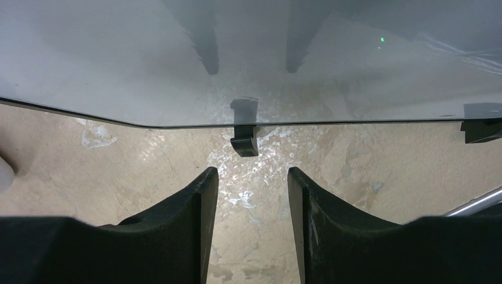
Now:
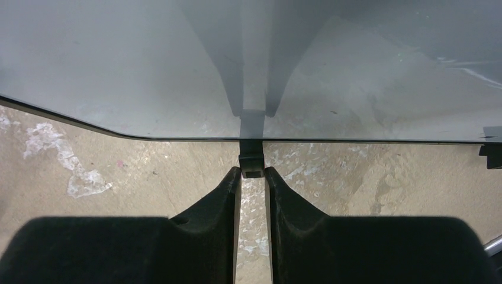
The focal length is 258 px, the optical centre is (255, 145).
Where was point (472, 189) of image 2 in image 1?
[439, 157]
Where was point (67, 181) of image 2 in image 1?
[81, 134]
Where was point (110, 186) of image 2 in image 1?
[115, 139]
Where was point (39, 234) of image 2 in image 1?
on the gripper
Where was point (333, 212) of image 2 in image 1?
[307, 172]
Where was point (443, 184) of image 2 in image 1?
[411, 152]
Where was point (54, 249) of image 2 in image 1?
on the gripper
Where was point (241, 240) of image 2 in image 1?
[226, 193]
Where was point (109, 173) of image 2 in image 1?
[113, 128]
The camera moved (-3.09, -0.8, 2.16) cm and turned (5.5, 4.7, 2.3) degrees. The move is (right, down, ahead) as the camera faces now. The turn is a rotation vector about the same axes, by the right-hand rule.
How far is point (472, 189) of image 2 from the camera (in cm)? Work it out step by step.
Same point in image 1: (439, 157)
Lens distortion: small
Without the rotation = (439, 157) rotated by (-5.5, -4.7, -2.3) degrees = (411, 174)
Parallax in x = 411 − 472 = -61 px
Pixels from centre = 411 − 255 = 156 px
Depth = (focal length × move right − pixels from centre × move ahead) ÷ parallax = (258 × (-3.09) − 156 × 2.16) ÷ (-61) = (-797.22 − 336.96) ÷ (-61) = -1134.18 ÷ (-61) = 18.6 cm
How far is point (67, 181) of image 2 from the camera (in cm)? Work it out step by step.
Same point in image 1: (81, 134)
Lens distortion: small
Without the rotation = (81, 134) rotated by (-5.5, -4.7, -2.3) degrees = (48, 167)
Parallax in x = 48 − 67 = -19 px
Pixels from centre = 48 − 255 = -207 px
Depth = (focal length × move right − pixels from centre × move ahead) ÷ parallax = (258 × (-3.09) − (-207) × 2.16) ÷ (-19) = (-797.22 − (-447.12)) ÷ (-19) = -350.1 ÷ (-19) = 18.4 cm
